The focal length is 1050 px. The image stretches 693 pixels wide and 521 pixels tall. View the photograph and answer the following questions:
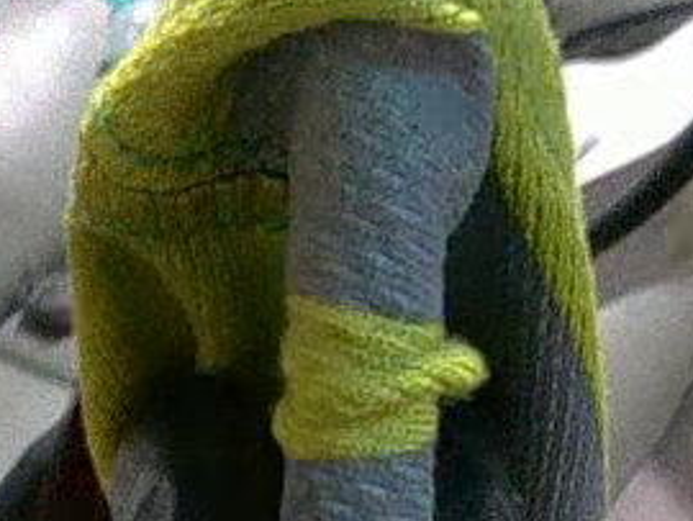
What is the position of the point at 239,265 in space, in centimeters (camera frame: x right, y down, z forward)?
(-0.9, 0.0, 8.4)

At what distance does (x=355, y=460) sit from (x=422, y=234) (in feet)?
0.04

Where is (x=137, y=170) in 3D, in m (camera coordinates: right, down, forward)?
(-0.016, -0.007, 0.078)

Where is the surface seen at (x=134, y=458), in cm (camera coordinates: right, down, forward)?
(-1.8, 1.7, 8.7)

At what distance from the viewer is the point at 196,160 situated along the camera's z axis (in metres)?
0.08

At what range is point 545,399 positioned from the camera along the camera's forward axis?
9.0cm

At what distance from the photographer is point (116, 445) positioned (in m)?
0.10

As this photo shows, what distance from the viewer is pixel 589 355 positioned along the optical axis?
9.2cm

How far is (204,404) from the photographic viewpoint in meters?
0.09

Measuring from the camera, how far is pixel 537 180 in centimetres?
8.1

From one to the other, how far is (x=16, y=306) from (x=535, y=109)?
0.94m

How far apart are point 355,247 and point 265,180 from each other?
2.0cm

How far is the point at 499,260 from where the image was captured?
86mm

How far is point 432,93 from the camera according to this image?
0.206ft

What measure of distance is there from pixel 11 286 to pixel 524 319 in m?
0.94

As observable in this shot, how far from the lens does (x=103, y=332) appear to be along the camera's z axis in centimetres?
9.2

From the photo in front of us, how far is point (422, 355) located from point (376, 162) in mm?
11
